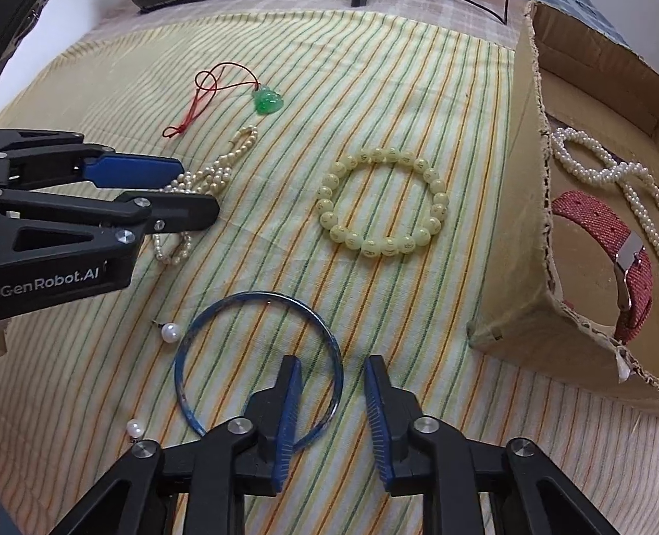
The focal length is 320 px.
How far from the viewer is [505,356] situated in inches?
4.21

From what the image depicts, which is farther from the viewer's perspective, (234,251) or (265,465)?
(234,251)

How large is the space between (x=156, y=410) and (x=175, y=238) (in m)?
0.081

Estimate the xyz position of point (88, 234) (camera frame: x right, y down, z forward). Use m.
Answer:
(-0.071, -0.011, 0.075)

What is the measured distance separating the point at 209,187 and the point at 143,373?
9.6 centimetres

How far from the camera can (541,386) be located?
0.107m

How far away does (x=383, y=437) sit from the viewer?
0.249 feet

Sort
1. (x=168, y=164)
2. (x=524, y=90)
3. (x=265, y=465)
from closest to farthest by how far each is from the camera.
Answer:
(x=265, y=465) < (x=524, y=90) < (x=168, y=164)

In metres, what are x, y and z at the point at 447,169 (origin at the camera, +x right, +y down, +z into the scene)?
(0.058, -0.049, 0.148)

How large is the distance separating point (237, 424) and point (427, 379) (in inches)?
2.87

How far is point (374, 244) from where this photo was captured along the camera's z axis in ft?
0.432

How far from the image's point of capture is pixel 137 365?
12.1 centimetres

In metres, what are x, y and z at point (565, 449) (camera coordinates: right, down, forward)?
(0.102, 0.077, 0.094)

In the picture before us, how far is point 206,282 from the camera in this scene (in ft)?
0.440

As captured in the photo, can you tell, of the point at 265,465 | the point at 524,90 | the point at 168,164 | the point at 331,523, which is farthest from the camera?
the point at 168,164

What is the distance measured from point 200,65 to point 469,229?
232mm

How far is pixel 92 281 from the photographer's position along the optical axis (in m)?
0.074

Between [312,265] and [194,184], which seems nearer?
[312,265]

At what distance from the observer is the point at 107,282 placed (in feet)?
0.259

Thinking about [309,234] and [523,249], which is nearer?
[523,249]

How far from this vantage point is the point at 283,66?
0.194 m

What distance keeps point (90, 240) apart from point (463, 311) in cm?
13.6

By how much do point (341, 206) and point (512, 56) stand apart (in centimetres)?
22.2
